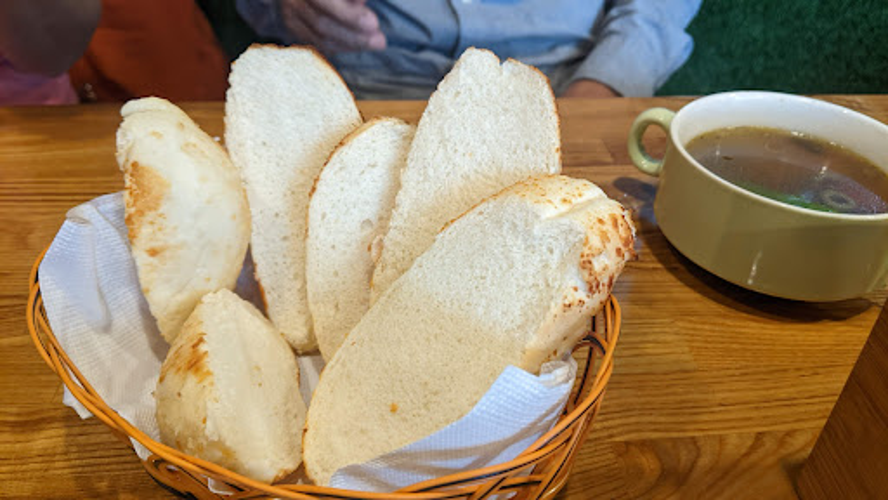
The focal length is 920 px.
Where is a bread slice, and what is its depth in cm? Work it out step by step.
Position in the image: (467, 318)
Endpoints: (304, 457), (609, 200)
Size in pixels = √((609 − 304)² + (457 − 200)²) = 399 px
Actual size ≈ 15.4 cm
Distance from the camera = focal length × actual size / size in pixels = 920 × 15.4 / 399 = 35.5 cm
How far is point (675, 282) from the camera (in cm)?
47.7
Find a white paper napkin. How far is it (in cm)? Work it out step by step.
Position in the image: (139, 355)
Endpoints: (40, 287), (524, 448)
Size in pixels = √((524 − 40)² + (448 − 287)²) = 510 px
Actual size ≈ 20.7 cm
Distance from the camera = focal length × actual size / size in pixels = 920 × 20.7 / 510 = 37.3 cm
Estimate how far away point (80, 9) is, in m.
0.66
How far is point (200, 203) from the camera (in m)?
0.38
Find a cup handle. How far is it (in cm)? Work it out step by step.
Position in the image: (640, 131)
Endpoints: (640, 169), (656, 108)
Size in pixels = √((656 − 640)² + (169 − 108)²) = 63 px
Actual size ≈ 3.5 cm
Distance from the camera = focal length × actual size / size in pixels = 920 × 3.5 / 63 = 51.1 cm
